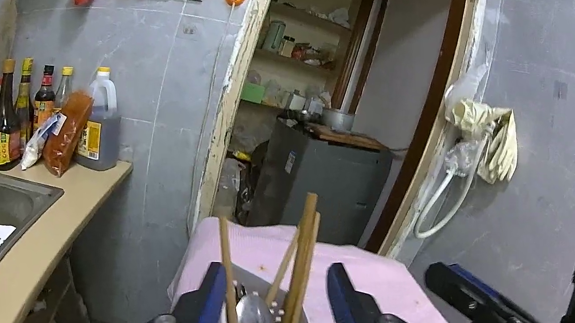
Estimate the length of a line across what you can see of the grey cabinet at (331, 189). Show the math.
True size ≈ 69.1 cm
Opposite edges: (259, 172), (378, 200)
Size in the image = √((378 - 259)² + (200 - 172)²) = 122 px
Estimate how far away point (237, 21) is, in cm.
57.5
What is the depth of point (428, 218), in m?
0.924
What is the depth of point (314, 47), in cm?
185.1
